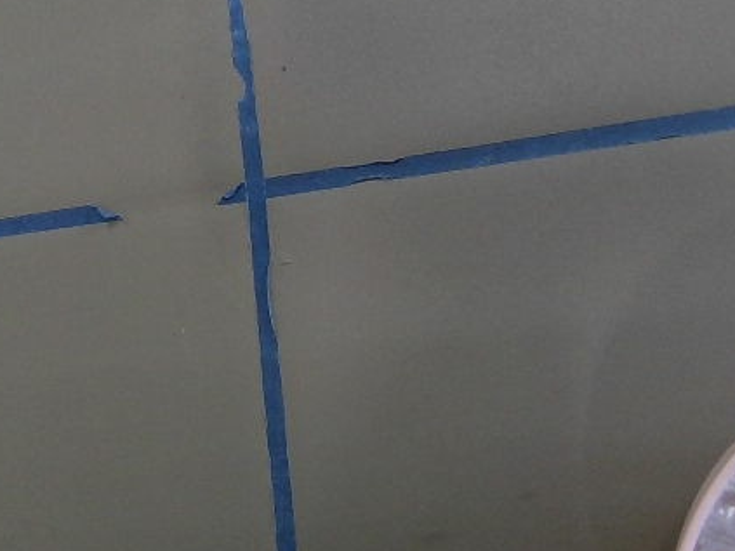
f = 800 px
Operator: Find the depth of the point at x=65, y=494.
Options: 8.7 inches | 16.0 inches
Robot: 16.0 inches
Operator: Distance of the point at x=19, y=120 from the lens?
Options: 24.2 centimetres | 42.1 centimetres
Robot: 42.1 centimetres
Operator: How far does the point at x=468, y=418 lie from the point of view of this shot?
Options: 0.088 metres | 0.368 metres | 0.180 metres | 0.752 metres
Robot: 0.368 metres
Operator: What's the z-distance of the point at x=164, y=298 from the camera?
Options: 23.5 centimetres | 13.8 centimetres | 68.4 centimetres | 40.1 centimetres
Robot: 40.1 centimetres
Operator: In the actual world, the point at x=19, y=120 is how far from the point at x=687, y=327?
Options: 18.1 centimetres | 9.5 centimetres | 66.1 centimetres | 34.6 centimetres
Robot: 34.6 centimetres
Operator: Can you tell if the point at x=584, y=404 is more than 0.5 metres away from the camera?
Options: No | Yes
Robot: No
